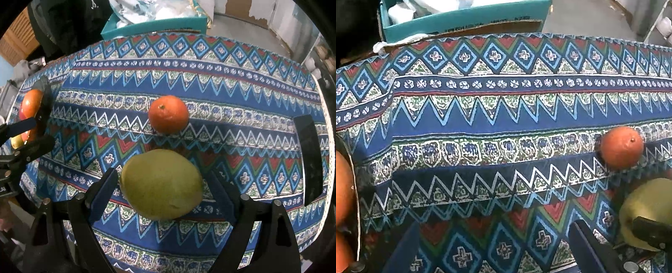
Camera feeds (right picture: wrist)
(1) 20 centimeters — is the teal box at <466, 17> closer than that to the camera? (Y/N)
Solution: N
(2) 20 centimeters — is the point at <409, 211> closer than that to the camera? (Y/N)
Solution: Y
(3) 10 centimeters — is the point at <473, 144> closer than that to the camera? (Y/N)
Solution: N
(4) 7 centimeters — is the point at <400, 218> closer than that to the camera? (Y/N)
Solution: N
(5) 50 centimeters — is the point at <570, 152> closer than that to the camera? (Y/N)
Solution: Y
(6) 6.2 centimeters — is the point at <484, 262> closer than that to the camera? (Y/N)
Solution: N
